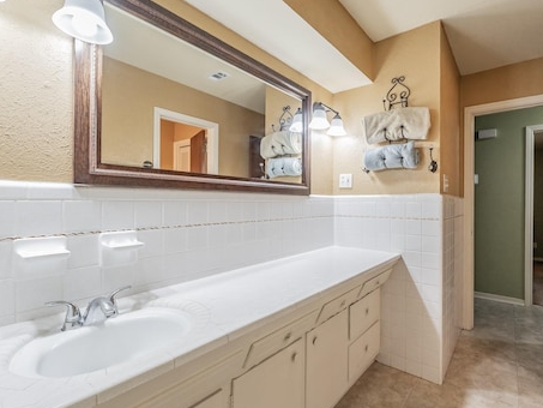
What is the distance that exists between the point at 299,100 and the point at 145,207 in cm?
131

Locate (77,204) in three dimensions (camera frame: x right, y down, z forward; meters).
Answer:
(-0.65, 0.00, 1.09)

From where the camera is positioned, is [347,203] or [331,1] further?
[347,203]

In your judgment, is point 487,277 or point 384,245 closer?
point 384,245

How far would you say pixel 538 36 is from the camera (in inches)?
76.7

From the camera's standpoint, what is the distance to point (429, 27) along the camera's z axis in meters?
1.90

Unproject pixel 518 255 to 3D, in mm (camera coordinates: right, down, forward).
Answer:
(2871, 591, 3095)

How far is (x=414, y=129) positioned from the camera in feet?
6.12

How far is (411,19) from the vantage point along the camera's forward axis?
1.88 meters

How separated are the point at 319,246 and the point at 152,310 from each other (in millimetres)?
1360

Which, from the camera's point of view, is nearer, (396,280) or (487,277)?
(396,280)

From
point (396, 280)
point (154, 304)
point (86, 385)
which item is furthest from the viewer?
point (396, 280)

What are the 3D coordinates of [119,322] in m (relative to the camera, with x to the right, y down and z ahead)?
(-0.49, 0.39, 1.03)

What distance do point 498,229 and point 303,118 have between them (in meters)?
2.89

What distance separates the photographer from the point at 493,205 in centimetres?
329

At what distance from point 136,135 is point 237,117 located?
582mm

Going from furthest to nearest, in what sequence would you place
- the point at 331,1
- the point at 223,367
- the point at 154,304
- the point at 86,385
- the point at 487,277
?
the point at 487,277
the point at 331,1
the point at 154,304
the point at 223,367
the point at 86,385

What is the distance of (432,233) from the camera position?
185 centimetres

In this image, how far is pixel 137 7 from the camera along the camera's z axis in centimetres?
123

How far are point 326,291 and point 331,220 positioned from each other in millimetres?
1167

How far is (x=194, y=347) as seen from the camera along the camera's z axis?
2.49 ft

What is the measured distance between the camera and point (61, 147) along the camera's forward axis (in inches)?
42.3

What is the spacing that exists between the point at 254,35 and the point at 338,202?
133 centimetres
